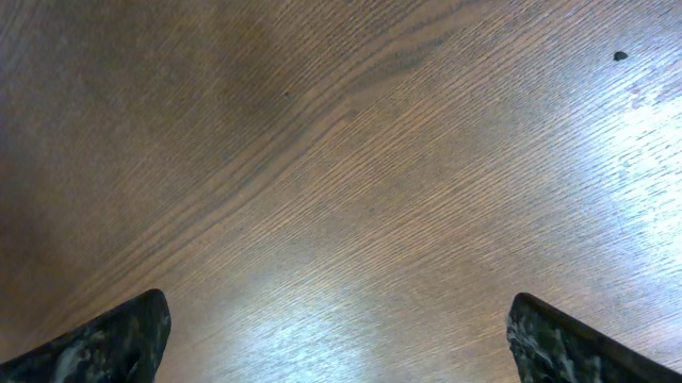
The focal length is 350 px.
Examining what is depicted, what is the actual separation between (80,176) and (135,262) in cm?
7.9

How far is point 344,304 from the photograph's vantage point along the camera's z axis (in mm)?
257

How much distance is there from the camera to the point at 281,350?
290mm

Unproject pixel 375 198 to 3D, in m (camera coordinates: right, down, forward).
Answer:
(0.024, 0.005, 0.217)

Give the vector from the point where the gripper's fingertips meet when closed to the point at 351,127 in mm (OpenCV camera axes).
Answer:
(8, -72, 107)

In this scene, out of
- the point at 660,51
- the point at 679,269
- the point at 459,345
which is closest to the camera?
the point at 660,51

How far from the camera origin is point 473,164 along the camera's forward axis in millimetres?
197

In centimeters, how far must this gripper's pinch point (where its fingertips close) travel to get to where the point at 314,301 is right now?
17.4

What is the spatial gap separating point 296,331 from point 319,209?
0.377 ft

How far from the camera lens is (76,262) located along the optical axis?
0.30 m

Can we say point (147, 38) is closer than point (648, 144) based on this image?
No

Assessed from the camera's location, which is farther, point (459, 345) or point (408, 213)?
point (459, 345)

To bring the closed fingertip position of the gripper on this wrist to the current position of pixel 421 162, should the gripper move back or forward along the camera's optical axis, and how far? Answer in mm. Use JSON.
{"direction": "forward", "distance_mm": 107}

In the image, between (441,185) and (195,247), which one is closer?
(441,185)

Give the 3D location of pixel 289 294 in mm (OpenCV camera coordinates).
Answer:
(-37, 79, 263)

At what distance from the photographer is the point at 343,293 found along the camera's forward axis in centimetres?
25.2

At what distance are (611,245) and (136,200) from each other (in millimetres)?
315

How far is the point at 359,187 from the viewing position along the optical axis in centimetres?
21.6

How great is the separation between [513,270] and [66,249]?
0.35 m

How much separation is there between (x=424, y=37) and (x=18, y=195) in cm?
33.1

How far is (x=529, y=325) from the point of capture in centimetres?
8.6

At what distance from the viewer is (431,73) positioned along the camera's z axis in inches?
7.16

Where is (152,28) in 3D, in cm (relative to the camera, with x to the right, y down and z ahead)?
(-10.9, -9.5, 20.1)

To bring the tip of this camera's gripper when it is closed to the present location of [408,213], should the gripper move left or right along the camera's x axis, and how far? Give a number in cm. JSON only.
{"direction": "right", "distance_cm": 4.4}

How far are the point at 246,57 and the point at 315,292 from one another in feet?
0.55

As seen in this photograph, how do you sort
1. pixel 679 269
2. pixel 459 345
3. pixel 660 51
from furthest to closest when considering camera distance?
pixel 459 345
pixel 679 269
pixel 660 51

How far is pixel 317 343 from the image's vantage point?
0.914 feet
